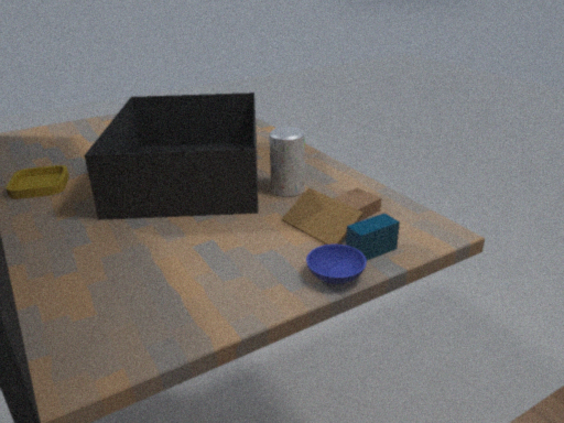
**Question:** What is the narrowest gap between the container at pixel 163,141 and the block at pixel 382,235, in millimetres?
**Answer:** 198

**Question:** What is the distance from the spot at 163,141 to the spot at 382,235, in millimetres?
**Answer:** 664

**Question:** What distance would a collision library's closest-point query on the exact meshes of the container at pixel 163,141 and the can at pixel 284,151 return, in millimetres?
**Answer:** 26

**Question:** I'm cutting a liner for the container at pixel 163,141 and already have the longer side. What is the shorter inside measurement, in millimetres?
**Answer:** 282

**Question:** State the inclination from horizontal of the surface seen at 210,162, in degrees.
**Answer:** 90

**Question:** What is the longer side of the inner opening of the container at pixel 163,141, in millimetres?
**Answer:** 363

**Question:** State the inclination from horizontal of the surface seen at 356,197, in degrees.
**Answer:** 0

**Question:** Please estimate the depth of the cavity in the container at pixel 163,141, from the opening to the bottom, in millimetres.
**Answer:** 122

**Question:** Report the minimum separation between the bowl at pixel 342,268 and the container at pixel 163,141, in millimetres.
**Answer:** 186

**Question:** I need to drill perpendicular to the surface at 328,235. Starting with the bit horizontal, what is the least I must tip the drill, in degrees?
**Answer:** 59

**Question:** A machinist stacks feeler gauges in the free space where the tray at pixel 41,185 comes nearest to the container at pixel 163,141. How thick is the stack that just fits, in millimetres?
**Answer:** 104

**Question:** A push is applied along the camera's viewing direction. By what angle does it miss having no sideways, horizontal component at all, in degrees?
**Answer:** 62

